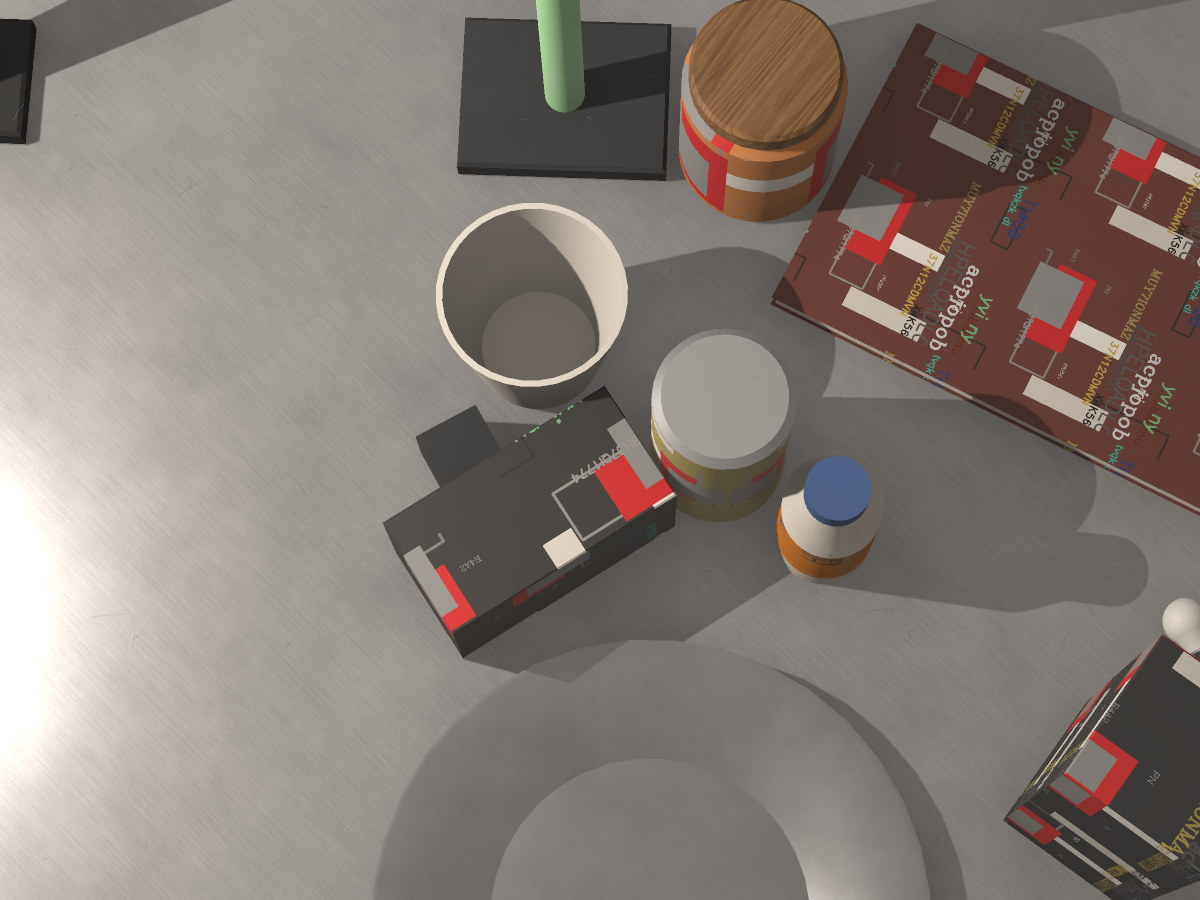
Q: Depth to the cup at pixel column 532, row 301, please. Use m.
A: Around 1.34 meters
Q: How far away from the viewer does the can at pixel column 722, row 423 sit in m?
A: Around 1.20 meters
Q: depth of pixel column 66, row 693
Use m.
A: Around 1.30 meters
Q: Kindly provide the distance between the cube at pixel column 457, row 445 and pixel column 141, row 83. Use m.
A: Around 0.26 meters
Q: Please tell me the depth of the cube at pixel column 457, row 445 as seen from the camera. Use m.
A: Around 1.29 meters
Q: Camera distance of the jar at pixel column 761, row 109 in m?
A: Around 1.25 meters
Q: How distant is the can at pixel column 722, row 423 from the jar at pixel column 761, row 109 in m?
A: Around 0.15 meters
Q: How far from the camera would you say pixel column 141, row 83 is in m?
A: Around 1.38 meters
